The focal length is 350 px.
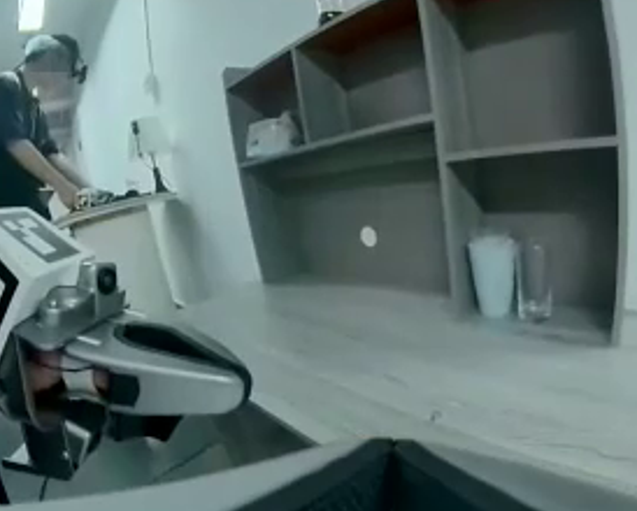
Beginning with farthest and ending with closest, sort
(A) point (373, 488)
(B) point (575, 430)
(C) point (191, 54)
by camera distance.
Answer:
(C) point (191, 54)
(B) point (575, 430)
(A) point (373, 488)

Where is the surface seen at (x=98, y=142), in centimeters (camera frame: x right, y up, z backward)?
(-194.2, 96.6, -288.0)

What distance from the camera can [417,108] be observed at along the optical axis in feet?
2.053

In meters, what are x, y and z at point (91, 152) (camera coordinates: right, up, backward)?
(-2.240, 0.993, -3.221)

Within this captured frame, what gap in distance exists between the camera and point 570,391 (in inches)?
12.37

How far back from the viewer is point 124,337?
0.214m

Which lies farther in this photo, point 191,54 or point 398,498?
point 191,54

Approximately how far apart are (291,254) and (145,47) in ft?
4.884

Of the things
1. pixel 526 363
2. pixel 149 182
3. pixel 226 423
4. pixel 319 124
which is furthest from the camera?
pixel 149 182

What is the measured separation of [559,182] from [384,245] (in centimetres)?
41.2

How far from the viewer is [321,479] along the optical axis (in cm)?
8.4

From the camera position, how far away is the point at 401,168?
70.5cm

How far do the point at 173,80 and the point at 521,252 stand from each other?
1.578 m

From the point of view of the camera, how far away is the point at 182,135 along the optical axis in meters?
1.493

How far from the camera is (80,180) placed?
3480 mm

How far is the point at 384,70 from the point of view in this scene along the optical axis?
659 mm

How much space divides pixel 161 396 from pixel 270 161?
76.0 cm

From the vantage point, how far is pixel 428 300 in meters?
0.667

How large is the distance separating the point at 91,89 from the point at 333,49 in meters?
3.118

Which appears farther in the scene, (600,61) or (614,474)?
(600,61)

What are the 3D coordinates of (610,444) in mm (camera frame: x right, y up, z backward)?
(262, -181, -227)

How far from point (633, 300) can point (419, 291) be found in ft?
1.378

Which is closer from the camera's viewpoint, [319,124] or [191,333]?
[191,333]
